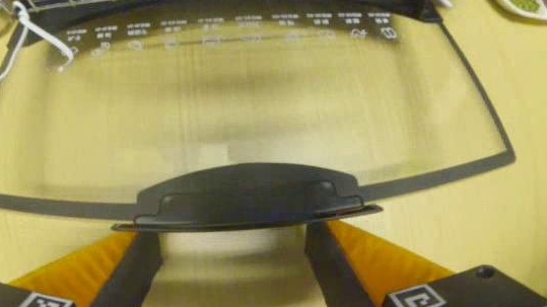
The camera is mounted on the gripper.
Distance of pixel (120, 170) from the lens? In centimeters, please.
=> Pixel (120, 170) sits about 17.1 cm away.
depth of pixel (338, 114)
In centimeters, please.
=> 19.3 cm or so.
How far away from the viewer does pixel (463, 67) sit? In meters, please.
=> Depth: 0.213 m.
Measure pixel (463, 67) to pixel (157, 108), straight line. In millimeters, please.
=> About 223 mm apart.
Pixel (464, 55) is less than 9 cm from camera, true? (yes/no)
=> no
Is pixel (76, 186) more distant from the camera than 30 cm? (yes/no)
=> no
